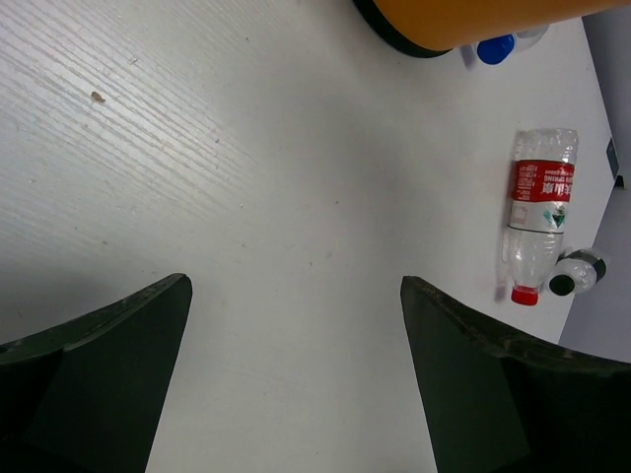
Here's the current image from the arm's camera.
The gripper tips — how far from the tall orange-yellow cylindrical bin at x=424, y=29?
around 0.256 m
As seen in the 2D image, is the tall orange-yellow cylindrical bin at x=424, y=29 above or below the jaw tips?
above
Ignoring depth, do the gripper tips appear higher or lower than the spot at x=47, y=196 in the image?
lower
